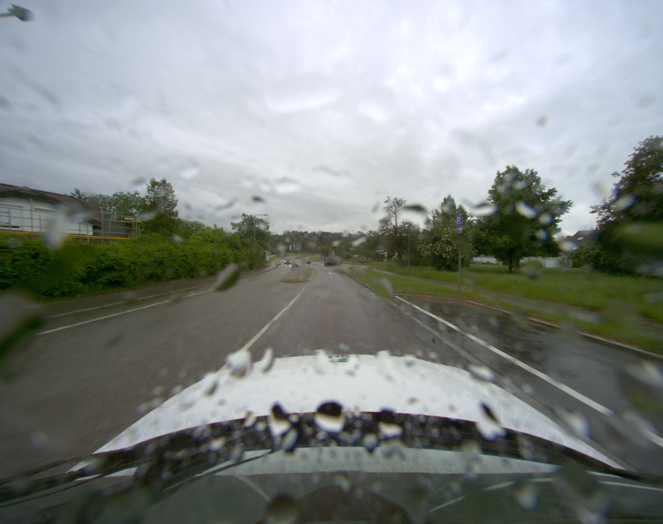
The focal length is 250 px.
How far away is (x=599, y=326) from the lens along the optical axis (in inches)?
189

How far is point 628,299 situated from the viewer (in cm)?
722

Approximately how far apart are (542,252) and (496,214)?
4549 mm

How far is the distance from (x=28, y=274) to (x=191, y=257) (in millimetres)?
10302

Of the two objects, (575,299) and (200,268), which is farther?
(200,268)

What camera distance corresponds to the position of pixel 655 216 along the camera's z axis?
47.1 feet

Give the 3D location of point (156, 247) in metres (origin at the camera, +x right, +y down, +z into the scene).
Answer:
(-11.53, -0.82, 15.92)

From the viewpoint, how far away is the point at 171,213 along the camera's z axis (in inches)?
752

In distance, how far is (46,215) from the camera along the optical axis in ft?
59.3

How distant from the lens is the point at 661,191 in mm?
14594

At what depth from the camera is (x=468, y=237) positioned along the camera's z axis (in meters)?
20.6

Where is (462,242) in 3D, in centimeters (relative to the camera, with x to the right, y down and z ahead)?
(1077, -154, 2113)

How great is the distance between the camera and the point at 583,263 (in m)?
22.7

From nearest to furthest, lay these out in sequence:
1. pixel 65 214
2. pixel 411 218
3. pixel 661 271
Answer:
pixel 661 271 < pixel 65 214 < pixel 411 218

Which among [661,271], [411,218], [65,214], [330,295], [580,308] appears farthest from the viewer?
[411,218]

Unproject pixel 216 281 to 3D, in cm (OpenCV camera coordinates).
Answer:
(-946, 165, 1956)

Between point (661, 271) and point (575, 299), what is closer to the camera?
point (575, 299)

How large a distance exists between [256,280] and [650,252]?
29.3 metres

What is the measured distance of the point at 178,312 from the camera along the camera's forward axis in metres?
8.09

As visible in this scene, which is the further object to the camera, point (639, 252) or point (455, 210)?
point (455, 210)

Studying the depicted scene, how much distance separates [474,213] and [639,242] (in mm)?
11766

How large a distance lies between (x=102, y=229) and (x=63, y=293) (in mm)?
13698

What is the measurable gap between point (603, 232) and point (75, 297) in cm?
3118
